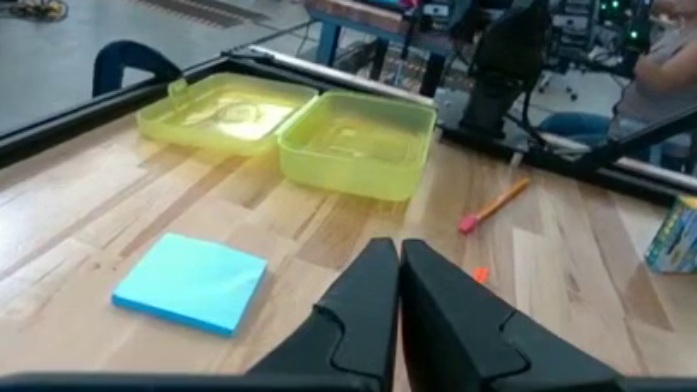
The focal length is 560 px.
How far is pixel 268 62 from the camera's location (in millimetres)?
818

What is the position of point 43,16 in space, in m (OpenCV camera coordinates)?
(-2.097, -1.238, 3.769)

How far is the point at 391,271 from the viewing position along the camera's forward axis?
0.089 metres

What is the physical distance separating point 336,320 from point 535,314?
1.270 feet

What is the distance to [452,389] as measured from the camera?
7.1cm

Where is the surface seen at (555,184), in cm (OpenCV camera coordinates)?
(26.1, -1.5, 69.3)

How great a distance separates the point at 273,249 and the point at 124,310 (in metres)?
0.121

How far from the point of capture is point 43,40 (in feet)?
10.940

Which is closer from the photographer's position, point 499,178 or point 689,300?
point 689,300

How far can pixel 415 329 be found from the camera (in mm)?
88

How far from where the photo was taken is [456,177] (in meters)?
0.631

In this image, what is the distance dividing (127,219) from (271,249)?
107mm

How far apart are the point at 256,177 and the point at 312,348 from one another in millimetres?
459

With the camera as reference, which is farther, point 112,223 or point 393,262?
point 112,223

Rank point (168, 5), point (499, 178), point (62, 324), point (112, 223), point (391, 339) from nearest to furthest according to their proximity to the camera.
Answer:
point (391, 339) < point (62, 324) < point (112, 223) < point (499, 178) < point (168, 5)

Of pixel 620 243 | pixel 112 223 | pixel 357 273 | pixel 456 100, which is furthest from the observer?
pixel 456 100

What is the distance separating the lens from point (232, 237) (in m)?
0.421

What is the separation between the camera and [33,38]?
3.325 m

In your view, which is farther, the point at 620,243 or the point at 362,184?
the point at 620,243

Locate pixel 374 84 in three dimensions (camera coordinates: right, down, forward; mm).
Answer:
(40, -172, 848)

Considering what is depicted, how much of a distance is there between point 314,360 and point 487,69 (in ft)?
2.268

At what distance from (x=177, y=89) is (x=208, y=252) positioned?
11.38 inches

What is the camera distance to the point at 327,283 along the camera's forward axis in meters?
0.398
